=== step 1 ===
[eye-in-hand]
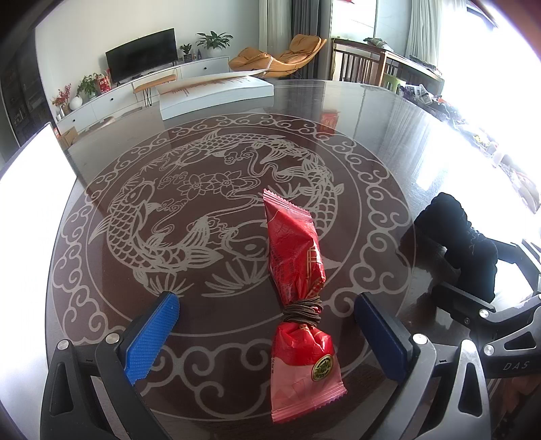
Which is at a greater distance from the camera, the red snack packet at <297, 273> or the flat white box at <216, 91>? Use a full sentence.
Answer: Of the red snack packet at <297, 273> and the flat white box at <216, 91>, the one sitting further away is the flat white box.
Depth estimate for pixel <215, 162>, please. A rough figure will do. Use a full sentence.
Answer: Looking through the camera, pixel <215, 162> is about 17 centimetres away.
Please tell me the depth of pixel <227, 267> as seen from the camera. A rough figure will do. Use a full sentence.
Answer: The depth of pixel <227, 267> is 11 centimetres.
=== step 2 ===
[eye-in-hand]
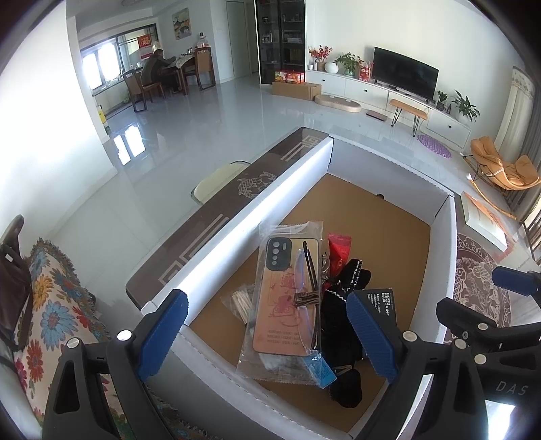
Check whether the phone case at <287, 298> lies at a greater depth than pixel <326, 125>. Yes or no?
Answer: no
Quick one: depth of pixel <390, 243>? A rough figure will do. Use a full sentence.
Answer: Measured from the camera, pixel <390, 243> is 28 centimetres away.
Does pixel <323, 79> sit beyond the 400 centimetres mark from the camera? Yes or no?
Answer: no
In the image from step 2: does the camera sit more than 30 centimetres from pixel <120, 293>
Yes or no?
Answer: yes
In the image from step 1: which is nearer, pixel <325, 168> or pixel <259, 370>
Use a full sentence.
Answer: Between pixel <259, 370> and pixel <325, 168>, the nearer to the camera turns out to be pixel <259, 370>.
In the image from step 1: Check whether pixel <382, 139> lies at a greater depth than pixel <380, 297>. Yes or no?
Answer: yes
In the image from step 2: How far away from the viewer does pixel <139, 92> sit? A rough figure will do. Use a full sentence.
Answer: Pixel <139, 92> sits 252 centimetres from the camera.
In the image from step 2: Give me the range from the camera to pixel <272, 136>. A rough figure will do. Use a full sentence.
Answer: Pixel <272, 136> sits 153 centimetres from the camera.
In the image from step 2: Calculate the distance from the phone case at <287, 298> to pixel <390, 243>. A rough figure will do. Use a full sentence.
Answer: A straight line from the phone case at <287, 298> to pixel <390, 243> would be 20 centimetres long.
